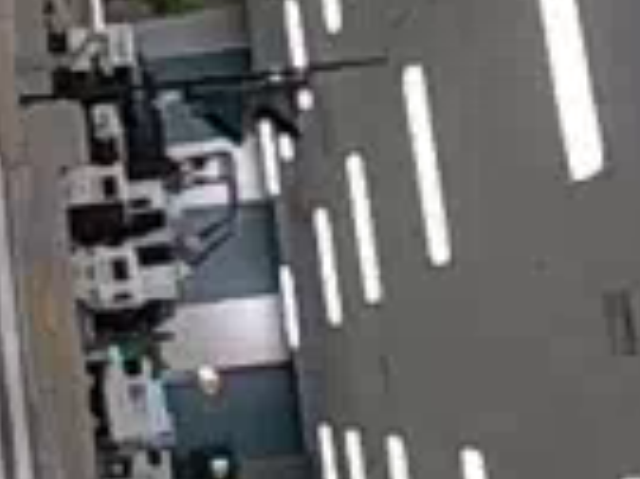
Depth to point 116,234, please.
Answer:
The camera is 369.8 inches from point 116,234.
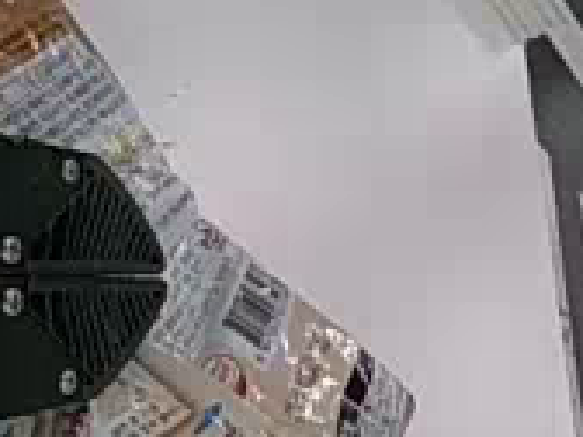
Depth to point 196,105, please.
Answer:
The camera is 12.6 inches from point 196,105.
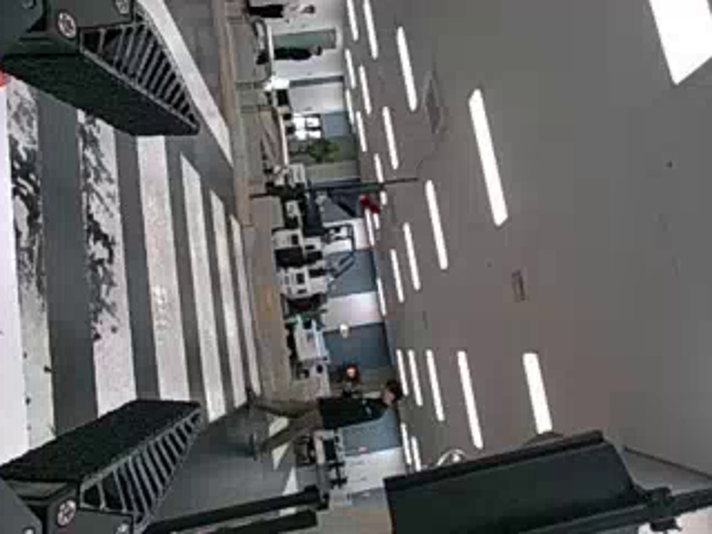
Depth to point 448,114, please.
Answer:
The camera is 216.6 inches from point 448,114.
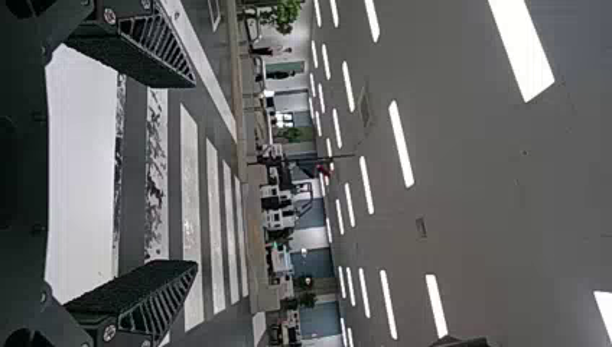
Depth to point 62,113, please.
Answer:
The camera is 18.7 inches from point 62,113.
